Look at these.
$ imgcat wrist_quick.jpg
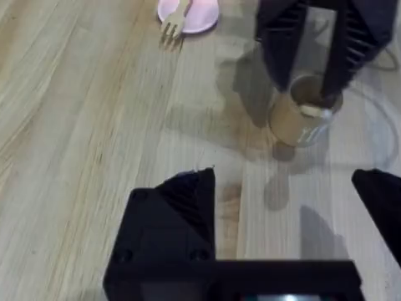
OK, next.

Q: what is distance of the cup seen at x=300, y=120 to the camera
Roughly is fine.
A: 284 mm
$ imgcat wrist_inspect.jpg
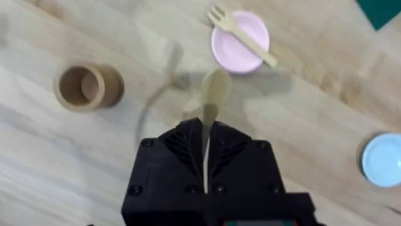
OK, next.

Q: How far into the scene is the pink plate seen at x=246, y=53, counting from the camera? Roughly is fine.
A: 318 mm
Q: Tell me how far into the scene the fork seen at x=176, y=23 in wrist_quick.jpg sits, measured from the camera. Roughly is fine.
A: 379 mm
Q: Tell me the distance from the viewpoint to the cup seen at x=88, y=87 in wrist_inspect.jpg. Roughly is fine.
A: 306 mm
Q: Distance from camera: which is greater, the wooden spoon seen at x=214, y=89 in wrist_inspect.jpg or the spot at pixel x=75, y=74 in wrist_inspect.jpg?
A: the spot at pixel x=75, y=74 in wrist_inspect.jpg
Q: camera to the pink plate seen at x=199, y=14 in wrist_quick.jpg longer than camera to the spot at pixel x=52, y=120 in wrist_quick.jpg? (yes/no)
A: yes
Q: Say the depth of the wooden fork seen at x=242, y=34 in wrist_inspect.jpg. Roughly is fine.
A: 307 mm
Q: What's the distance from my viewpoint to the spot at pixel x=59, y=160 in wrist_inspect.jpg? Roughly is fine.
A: 325 mm
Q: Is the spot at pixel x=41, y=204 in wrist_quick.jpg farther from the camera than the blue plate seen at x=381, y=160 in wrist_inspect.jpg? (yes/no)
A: no
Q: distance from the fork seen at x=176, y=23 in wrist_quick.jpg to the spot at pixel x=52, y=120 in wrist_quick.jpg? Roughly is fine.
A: 185 mm
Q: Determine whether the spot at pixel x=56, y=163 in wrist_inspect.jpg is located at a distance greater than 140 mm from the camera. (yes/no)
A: yes
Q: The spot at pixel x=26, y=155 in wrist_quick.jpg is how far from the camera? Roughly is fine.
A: 317 mm
